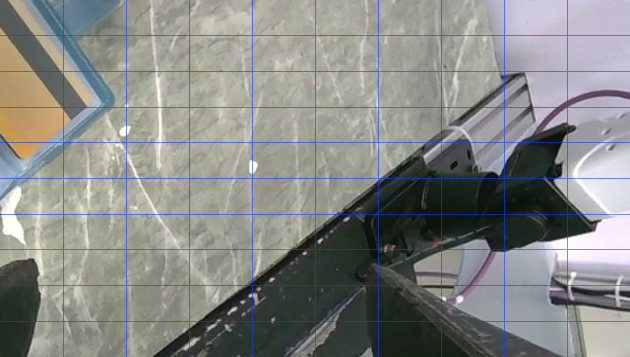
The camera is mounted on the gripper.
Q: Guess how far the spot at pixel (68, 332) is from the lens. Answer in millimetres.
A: 295
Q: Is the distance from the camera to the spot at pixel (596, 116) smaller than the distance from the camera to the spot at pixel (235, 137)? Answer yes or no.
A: No.
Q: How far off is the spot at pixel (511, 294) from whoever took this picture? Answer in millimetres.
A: 729
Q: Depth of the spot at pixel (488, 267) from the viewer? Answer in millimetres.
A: 682
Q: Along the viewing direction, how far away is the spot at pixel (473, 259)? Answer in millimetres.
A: 654
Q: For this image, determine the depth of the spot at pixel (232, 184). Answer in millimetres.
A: 393
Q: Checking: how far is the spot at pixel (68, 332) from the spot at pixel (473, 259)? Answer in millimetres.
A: 472
